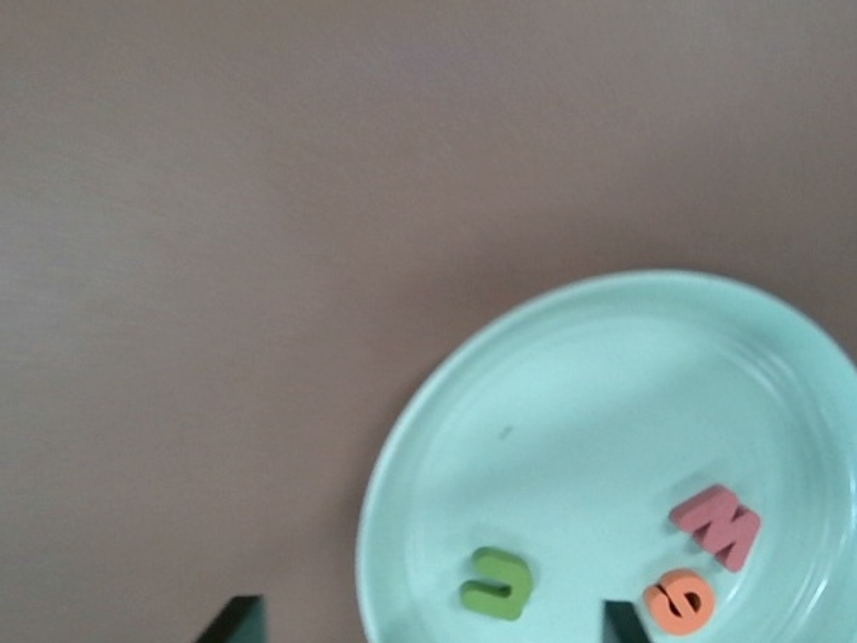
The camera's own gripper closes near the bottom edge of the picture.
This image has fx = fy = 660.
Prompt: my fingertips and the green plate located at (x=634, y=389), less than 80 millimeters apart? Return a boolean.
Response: false

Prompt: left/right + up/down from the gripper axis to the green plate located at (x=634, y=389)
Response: right: 67 millimeters, then up: 48 millimeters

